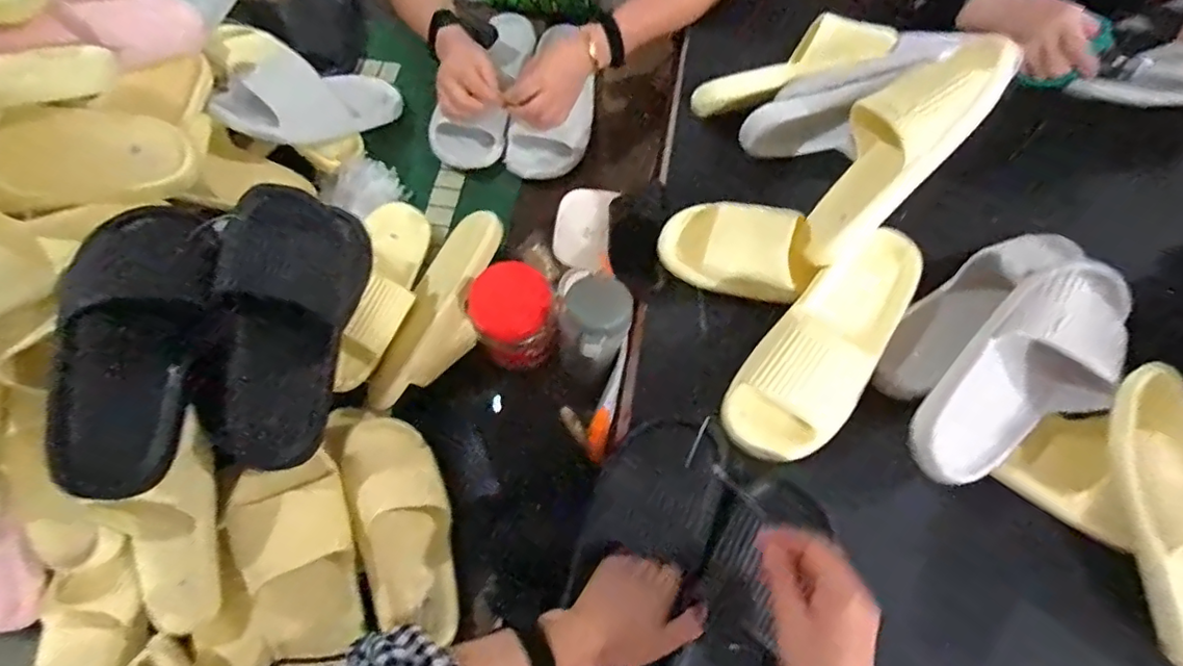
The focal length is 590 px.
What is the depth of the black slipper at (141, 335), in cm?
53.7
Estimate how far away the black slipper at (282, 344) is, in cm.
60.7
